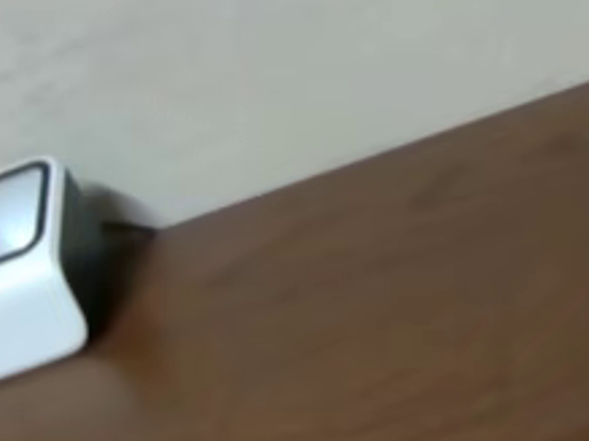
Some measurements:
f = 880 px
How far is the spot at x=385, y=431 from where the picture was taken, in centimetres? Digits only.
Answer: 37.0
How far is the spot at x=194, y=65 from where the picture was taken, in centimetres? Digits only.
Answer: 58.2
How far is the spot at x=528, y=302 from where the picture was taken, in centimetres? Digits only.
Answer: 40.7
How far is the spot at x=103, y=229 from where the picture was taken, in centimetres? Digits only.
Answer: 64.4
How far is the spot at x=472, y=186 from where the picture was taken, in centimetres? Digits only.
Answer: 52.4
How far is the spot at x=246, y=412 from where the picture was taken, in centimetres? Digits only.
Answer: 42.1
